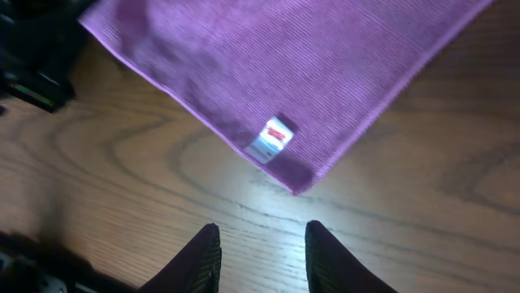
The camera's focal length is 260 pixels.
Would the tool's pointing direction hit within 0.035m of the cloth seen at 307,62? No
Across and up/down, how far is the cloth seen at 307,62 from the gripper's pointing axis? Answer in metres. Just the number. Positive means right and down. +0.036, -0.046
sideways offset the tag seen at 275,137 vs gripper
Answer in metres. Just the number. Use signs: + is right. +0.013
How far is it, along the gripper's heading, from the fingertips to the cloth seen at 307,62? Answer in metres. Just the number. 0.130
